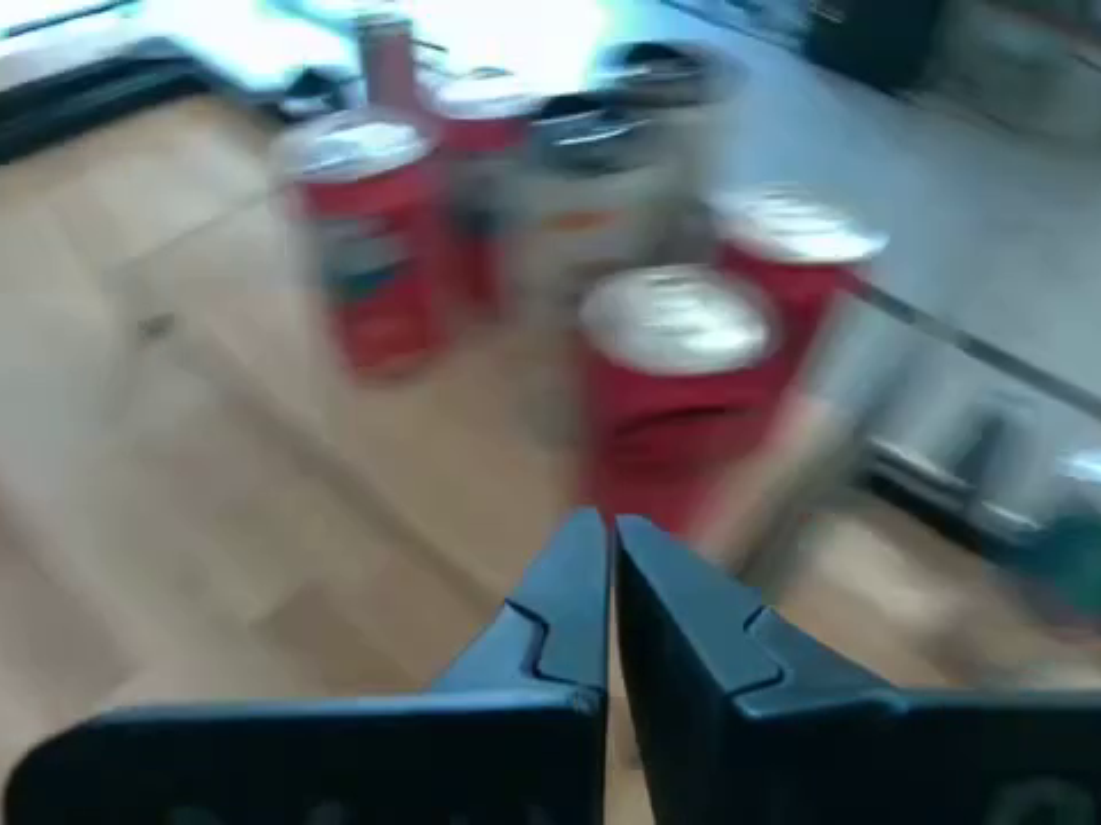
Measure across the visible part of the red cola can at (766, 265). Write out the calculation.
Real size ≈ 5.1 cm
Opposite edges: (717, 232), (829, 308)
Apparent size = sqrt((829 - 717)^2 + (308 - 232)^2) = 135 px
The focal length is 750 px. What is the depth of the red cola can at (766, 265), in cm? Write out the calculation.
Distance from the camera = focal length * real size / apparent size = 750 * 5.1 / 135 = 28.3 cm
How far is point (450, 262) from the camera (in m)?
0.401
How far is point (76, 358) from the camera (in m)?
0.453
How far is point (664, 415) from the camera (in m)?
0.248
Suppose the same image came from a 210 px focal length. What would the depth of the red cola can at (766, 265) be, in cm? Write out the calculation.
Distance from the camera = focal length * real size / apparent size = 210 * 5.1 / 135 = 7.9 cm
